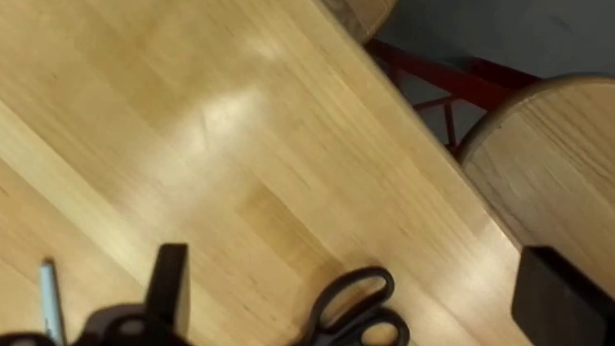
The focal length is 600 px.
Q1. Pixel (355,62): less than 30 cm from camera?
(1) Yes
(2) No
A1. 2

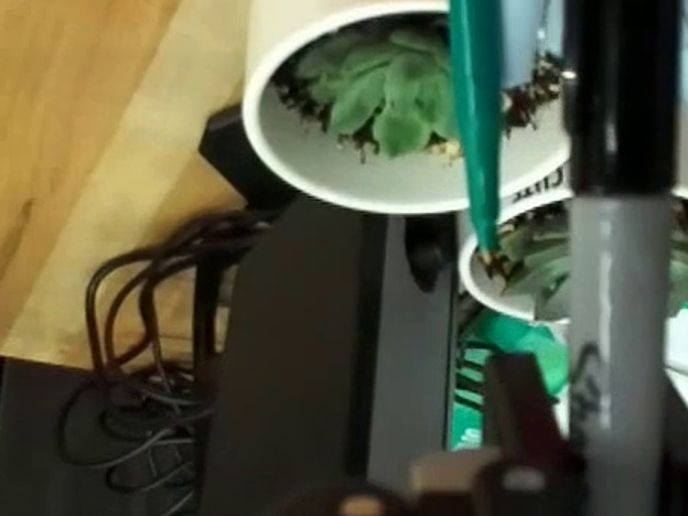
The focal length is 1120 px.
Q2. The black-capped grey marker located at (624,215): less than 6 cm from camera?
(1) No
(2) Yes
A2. 1

